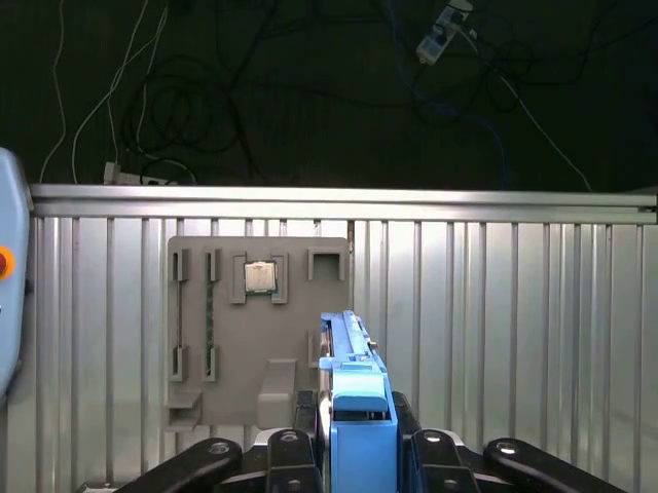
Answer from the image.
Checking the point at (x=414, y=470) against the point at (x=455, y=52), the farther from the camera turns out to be the point at (x=455, y=52).
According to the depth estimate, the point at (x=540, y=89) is 1.33 meters from the camera.
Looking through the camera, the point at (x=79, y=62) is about 1.27 meters away.
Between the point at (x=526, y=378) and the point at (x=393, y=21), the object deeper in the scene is the point at (x=393, y=21).
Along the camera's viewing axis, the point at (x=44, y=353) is 0.46 meters out.
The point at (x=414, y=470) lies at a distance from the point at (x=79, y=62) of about 1.56 meters.
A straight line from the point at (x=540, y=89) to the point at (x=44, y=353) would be 1.50 meters long.
